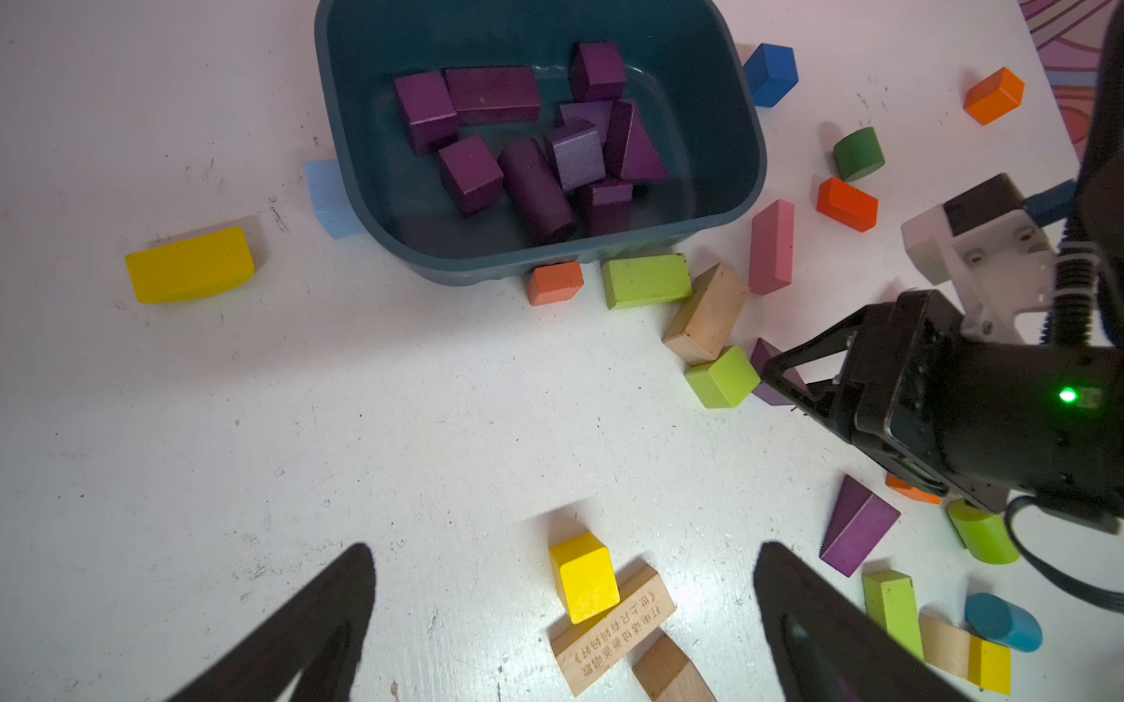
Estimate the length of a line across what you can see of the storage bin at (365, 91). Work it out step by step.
Actual span ~ 24.2 cm
Edge pixels: (334, 143), (764, 143)
Span in the image = 764 - 334 = 430 px
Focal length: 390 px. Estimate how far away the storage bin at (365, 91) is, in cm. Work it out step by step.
Depth = focal length * actual span / span in the image = 390 * 24.2 / 430 = 21.9 cm
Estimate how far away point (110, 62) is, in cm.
22.1
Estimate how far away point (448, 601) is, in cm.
22.1
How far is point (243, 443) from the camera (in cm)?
20.9
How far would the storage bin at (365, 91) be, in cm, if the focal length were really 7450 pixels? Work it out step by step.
Depth = focal length * actual span / span in the image = 7450 * 24.2 / 430 = 419.3 cm
